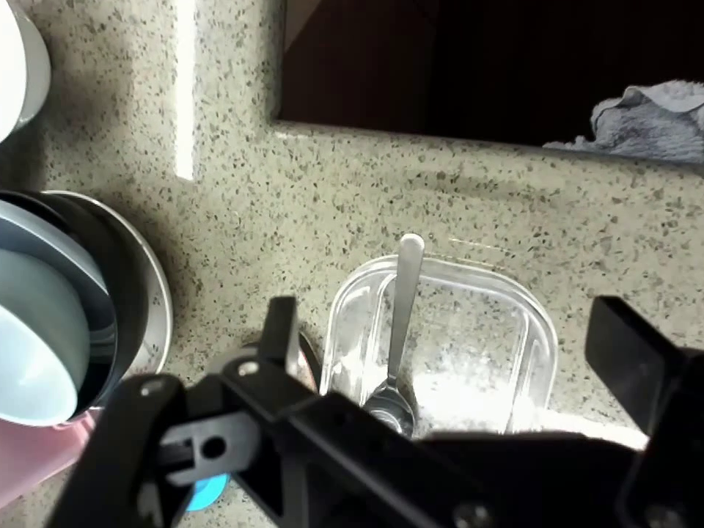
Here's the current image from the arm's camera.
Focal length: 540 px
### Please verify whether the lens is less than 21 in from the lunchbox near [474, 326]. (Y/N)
Y.

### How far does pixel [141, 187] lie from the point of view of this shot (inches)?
Approx. 16.4 in.

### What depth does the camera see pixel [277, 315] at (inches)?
Approx. 5.6 in.

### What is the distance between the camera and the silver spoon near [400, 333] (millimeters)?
Approx. 322 mm.

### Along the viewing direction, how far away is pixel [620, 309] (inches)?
Approx. 5.8 in.

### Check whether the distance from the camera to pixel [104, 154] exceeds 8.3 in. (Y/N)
Y.

